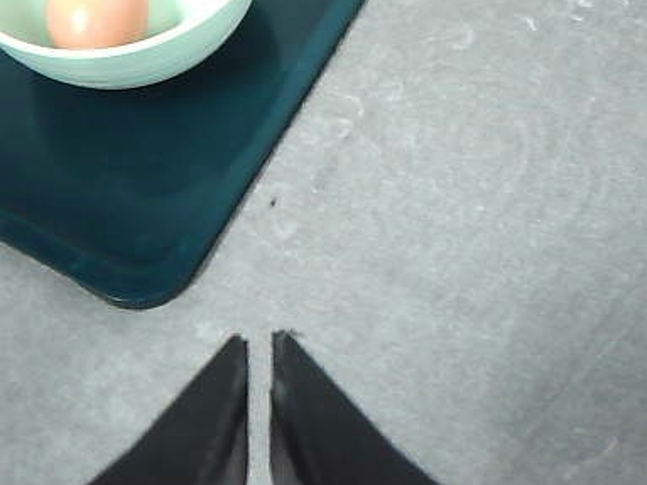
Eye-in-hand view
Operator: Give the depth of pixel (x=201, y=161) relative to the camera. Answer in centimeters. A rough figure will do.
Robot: Roughly 32 cm from the viewpoint.
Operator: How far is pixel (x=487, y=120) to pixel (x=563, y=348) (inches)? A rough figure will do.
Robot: Estimated: 4 in.
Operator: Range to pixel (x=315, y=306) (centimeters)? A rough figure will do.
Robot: Roughly 30 cm.
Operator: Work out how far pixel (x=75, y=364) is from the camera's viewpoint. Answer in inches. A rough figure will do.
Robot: Its depth is about 11 in.
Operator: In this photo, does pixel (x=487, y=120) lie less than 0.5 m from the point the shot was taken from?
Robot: yes
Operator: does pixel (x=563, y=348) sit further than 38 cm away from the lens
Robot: no
